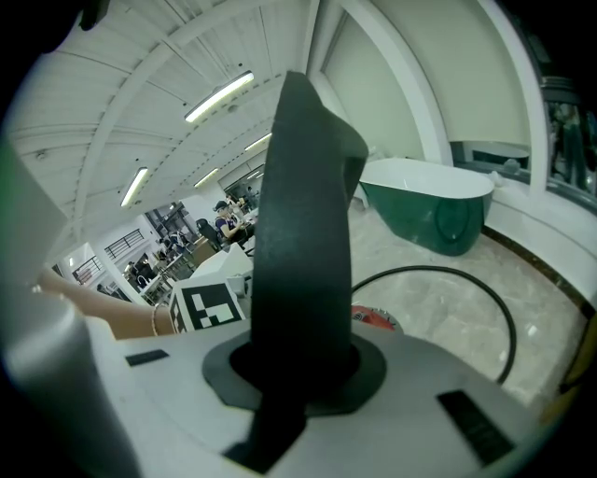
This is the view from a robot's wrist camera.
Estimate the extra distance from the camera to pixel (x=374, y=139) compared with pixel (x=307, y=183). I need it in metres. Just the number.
1.7

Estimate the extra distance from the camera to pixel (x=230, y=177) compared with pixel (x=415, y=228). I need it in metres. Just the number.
4.4

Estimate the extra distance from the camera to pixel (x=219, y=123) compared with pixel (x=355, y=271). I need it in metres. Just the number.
1.2

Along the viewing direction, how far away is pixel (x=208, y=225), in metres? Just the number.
2.3

